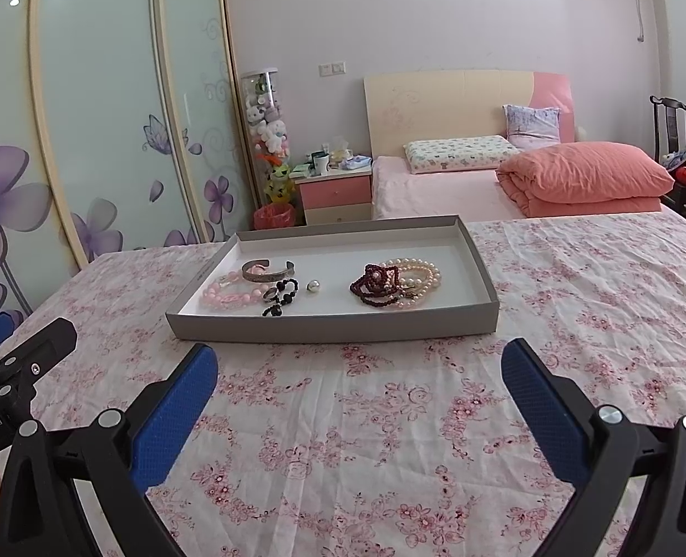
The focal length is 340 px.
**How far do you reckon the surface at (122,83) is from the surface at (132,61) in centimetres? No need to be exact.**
14

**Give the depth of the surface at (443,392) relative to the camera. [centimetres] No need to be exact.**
24

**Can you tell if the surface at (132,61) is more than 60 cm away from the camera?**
Yep

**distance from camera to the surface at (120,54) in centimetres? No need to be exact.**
95

